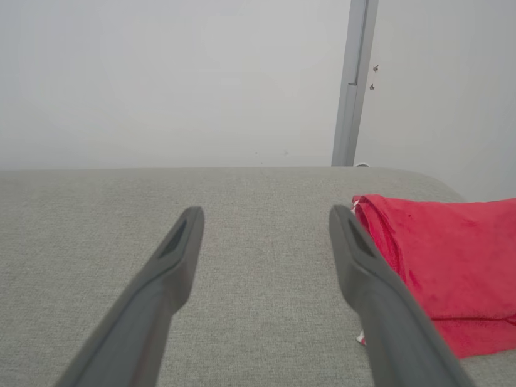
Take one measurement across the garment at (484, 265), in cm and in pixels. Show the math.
Actual span ≈ 13.2 cm
Opposite edges: (479, 202), (491, 352)
Apparent span = √((491 − 479)² + (352 − 202)²) = 150 px
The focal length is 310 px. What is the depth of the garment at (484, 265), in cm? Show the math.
Distance = focal length × actual span ÷ apparent span = 310 × 13.2 ÷ 150 = 27.3 cm
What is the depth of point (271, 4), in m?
0.555
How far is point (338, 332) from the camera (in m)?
0.233
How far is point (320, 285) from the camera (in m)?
0.269
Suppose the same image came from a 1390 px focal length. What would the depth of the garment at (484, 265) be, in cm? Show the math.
Distance = focal length × actual span ÷ apparent span = 1390 × 13.2 ÷ 150 = 122.3 cm
